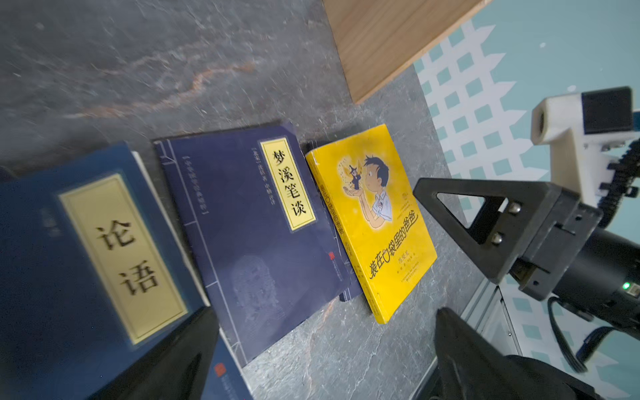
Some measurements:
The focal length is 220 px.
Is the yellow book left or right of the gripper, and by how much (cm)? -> 6.7 cm right
